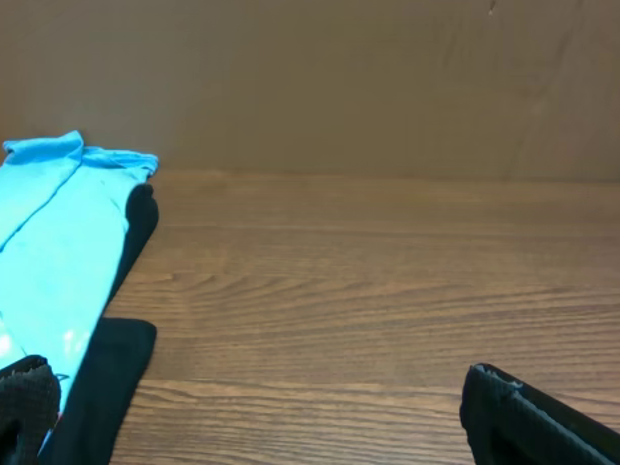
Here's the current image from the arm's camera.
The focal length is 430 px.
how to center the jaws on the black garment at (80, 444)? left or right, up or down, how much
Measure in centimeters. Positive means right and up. [-10.3, -14.9]
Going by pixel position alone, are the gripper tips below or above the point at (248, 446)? above
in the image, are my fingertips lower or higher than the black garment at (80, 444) higher
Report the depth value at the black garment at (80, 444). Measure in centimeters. 24.7
